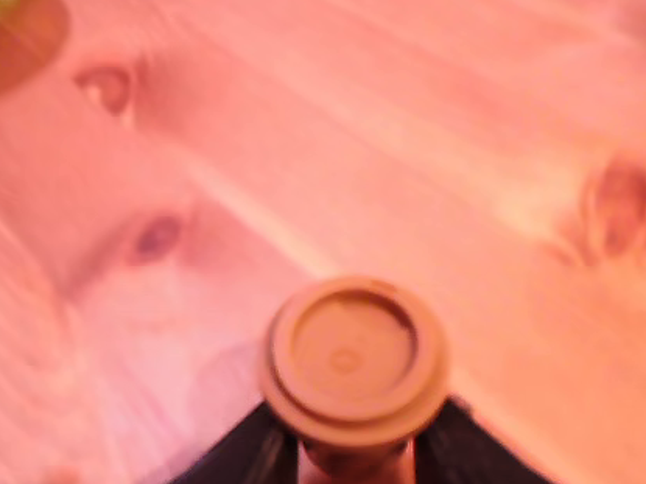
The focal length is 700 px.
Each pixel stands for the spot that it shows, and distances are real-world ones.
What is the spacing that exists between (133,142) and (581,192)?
0.406 ft

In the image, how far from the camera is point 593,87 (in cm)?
20.8

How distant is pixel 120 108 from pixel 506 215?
11.8cm

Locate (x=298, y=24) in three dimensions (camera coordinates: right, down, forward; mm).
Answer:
(-8, -74, 238)

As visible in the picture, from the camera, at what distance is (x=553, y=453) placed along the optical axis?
13.6 centimetres

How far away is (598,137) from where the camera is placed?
19.4cm

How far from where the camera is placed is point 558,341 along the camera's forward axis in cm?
15.2

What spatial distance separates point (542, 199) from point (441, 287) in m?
0.039

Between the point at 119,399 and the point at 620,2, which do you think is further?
the point at 620,2

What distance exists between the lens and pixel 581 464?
0.441ft

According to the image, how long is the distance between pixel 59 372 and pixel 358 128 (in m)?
0.103

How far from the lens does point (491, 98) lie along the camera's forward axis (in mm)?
207

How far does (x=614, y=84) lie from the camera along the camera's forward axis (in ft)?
0.683

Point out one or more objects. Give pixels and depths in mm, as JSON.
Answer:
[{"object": "coffee capsule", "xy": [354, 358], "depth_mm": 101}]

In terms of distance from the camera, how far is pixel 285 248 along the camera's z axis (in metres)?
0.173

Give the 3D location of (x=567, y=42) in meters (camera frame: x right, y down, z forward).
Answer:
(0.077, -0.063, 0.224)

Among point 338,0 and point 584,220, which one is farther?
point 338,0

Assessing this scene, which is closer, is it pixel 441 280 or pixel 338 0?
pixel 441 280
